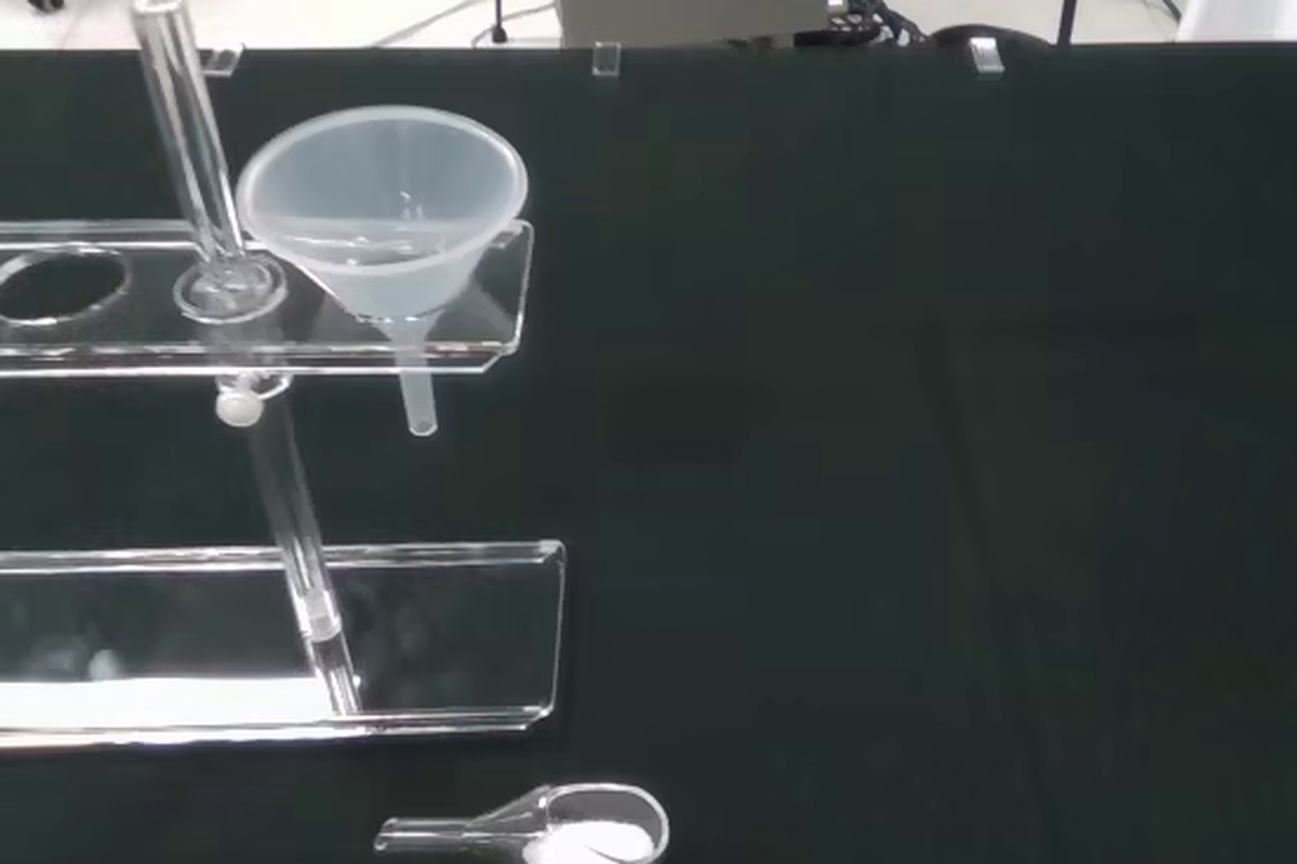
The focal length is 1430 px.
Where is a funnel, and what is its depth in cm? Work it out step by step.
Location: (382, 198)
Endpoints: (337, 298), (514, 154)
Size in the image = √((514 - 337)² + (298 - 154)²) = 228 px
True size ≈ 7.6 cm
Distance = focal length · true size / size in the image = 1430 · 7.6 / 228 = 47.7 cm
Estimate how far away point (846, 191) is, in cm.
88.6
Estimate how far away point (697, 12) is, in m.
1.758
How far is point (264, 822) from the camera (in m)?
0.542
